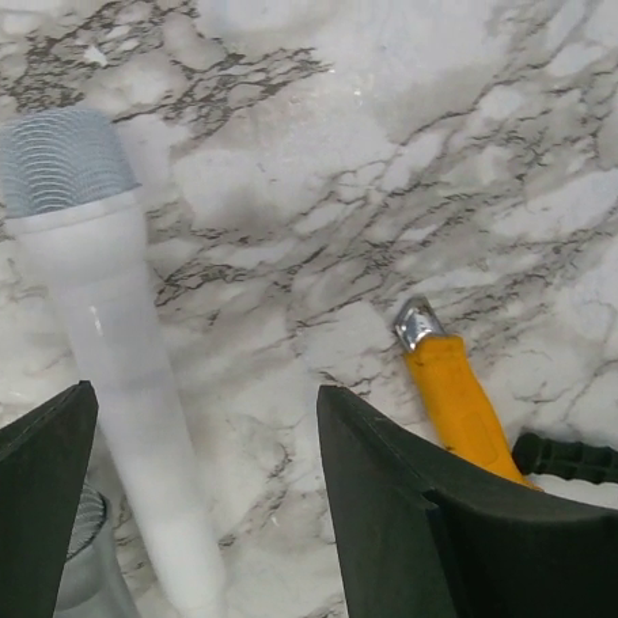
If the image were rotated 180 degrees, which side would the white microphone be on, left or right?
(a) left
(b) right
Answer: (b) right
If the camera had to face the white microphone squarely, which way would it rotate, left or right?
(a) left
(b) right
Answer: (a) left
